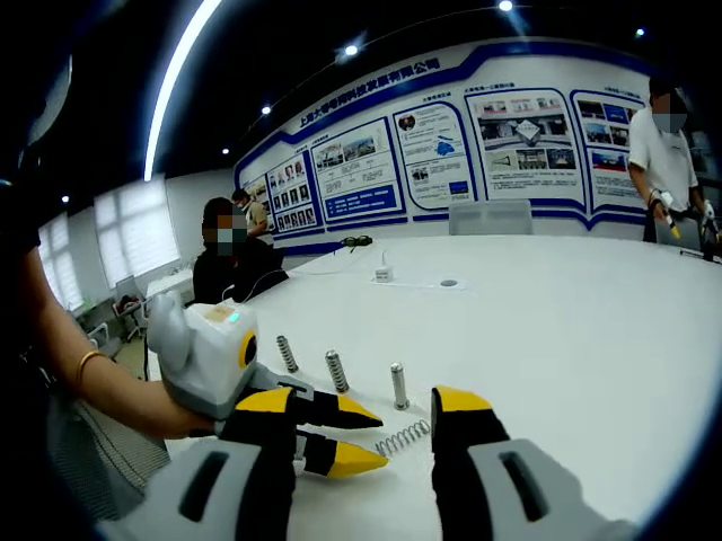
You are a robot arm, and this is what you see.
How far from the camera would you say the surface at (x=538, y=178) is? 1.48 m
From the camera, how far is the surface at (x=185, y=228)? 3.45 m
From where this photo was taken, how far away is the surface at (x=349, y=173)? 2.59 m
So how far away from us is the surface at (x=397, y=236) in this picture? 2.58 m
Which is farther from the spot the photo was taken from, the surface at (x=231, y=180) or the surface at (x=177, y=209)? The surface at (x=231, y=180)
